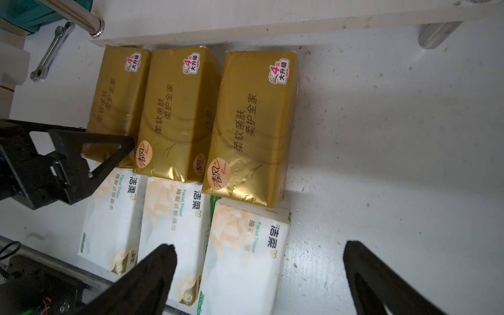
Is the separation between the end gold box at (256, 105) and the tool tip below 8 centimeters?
Nope
